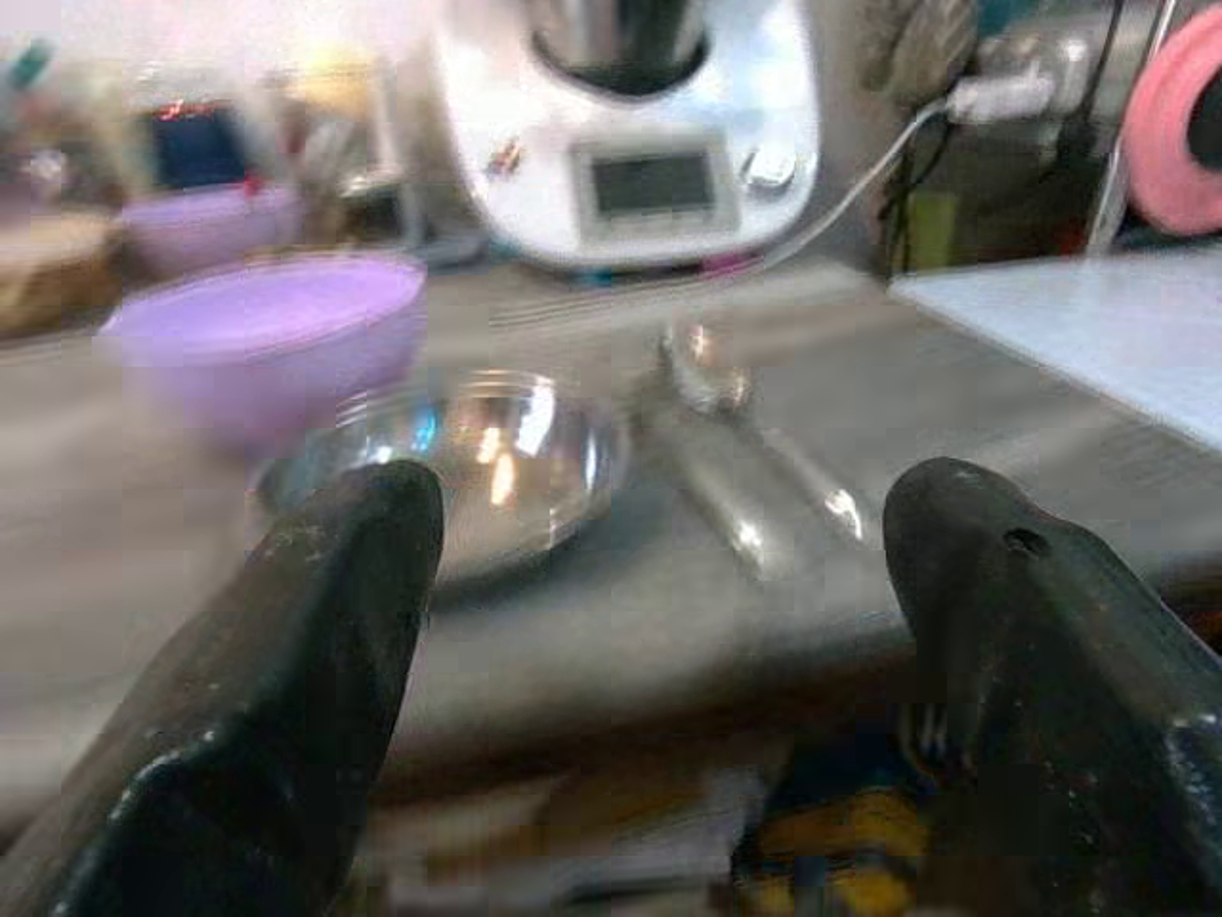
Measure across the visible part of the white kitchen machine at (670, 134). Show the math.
Real size: about 29.6 cm
Opposite edges: (443, 134), (820, 134)
Size in the image = 820 - 443 = 377 px
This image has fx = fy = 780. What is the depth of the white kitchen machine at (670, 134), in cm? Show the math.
Depth = focal length * real size / size in the image = 780 * 29.6 / 377 = 61.2 cm
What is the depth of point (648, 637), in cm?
24.6
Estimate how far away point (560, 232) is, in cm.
58.1
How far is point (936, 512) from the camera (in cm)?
8.9
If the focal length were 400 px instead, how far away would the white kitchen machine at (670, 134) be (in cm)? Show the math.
Depth = focal length * real size / size in the image = 400 * 29.6 / 377 = 31.4 cm
